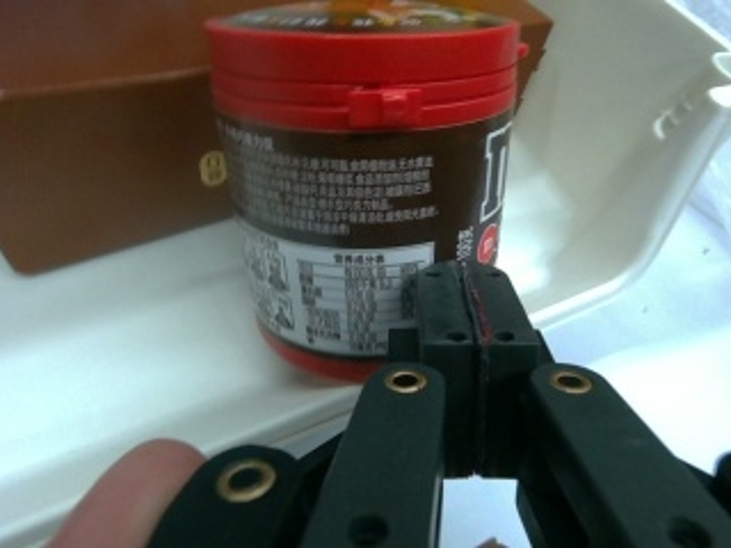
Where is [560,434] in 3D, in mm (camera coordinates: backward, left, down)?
(-59, -24, 20)

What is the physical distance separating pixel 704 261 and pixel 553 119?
0.089 metres

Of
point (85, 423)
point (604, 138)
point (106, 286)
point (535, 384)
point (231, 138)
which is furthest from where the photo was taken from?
point (604, 138)

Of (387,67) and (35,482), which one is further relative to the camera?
(35,482)

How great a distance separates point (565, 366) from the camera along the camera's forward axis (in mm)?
73

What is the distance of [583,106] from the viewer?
0.182 meters

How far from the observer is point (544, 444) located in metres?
0.065

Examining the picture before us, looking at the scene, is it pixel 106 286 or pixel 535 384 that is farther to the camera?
pixel 106 286

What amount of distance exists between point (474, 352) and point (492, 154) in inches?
1.52

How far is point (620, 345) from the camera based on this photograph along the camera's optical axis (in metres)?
0.166

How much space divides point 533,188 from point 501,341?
0.147 m

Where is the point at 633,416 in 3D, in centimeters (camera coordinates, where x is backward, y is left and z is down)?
(-6.1, -3.5, 1.8)

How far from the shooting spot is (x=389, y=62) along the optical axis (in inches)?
2.99

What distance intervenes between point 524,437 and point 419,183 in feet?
0.164

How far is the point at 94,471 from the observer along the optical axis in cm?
11.9

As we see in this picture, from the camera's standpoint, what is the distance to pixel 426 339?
77mm

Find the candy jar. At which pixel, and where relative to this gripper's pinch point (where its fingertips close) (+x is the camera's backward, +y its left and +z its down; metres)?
(364, 172), offset (0.011, 0.020, -0.028)

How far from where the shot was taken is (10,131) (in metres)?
0.116
